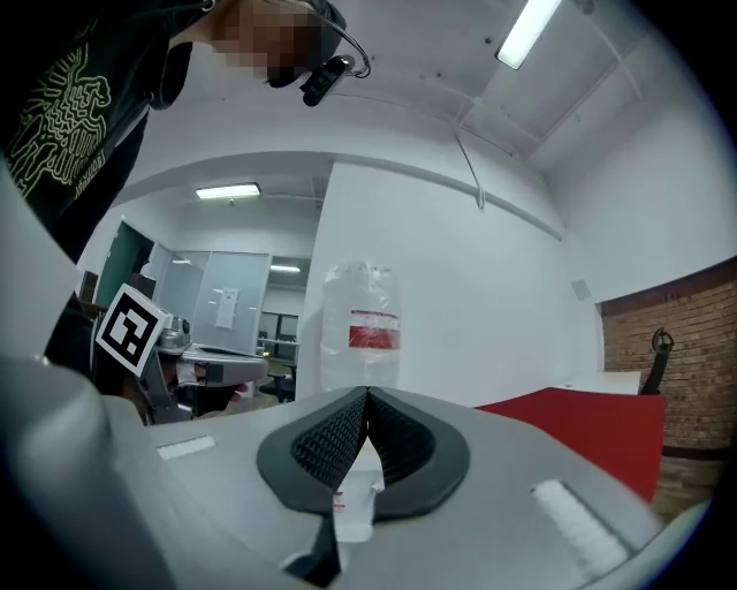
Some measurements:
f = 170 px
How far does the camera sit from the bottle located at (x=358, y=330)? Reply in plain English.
The bottle located at (x=358, y=330) appears at a camera distance of 44.4 centimetres.
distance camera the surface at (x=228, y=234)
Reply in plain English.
The camera's distance to the surface at (x=228, y=234) comes out to 227.7 centimetres.
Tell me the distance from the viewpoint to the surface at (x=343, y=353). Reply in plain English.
The surface at (x=343, y=353) appears at a camera distance of 44.0 centimetres.
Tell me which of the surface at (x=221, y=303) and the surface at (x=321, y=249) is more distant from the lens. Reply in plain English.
Between the surface at (x=221, y=303) and the surface at (x=321, y=249), the more distant from the lens is the surface at (x=221, y=303).
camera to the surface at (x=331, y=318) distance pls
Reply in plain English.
The range from the camera to the surface at (x=331, y=318) is 47.8 centimetres.
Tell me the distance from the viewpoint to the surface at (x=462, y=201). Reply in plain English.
From the lens, the surface at (x=462, y=201) is about 95.7 centimetres away.
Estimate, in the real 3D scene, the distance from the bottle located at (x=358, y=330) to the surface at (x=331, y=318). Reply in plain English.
The real-world distance between the bottle located at (x=358, y=330) and the surface at (x=331, y=318) is approximately 9.0 centimetres.
